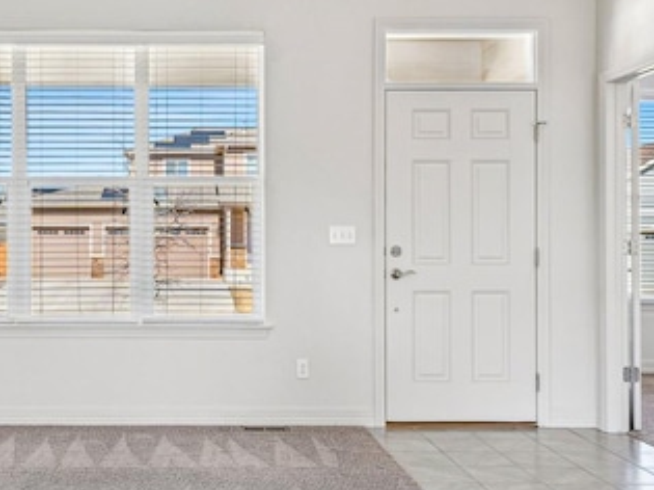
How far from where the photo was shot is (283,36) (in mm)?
4433

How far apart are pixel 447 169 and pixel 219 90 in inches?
61.2

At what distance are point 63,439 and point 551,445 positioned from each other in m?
2.86

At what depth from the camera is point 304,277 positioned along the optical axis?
14.6 ft

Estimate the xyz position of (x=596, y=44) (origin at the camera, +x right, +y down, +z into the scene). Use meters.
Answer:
(1.67, -1.27, 4.79)

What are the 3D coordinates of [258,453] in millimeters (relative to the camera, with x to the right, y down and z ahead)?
(-388, 1159, 3772)

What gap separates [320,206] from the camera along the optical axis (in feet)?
14.7

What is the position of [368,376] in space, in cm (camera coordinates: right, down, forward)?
(24, 85, 451)

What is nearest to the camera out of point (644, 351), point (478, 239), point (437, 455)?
point (437, 455)

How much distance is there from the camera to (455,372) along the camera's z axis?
4624 millimetres

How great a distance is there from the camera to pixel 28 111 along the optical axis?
4.18 m

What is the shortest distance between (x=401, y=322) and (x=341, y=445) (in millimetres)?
928

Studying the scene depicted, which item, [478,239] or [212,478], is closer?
[212,478]

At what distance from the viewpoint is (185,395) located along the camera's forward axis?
4.30 m

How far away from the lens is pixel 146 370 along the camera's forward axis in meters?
4.26

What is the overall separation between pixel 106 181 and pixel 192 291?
2.97 ft

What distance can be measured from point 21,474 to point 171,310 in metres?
1.45

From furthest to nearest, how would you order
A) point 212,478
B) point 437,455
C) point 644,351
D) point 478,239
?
1. point 644,351
2. point 478,239
3. point 437,455
4. point 212,478

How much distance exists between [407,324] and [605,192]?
1.46 m

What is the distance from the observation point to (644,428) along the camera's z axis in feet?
15.8

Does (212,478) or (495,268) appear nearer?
(212,478)

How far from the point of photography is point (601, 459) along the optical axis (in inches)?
159
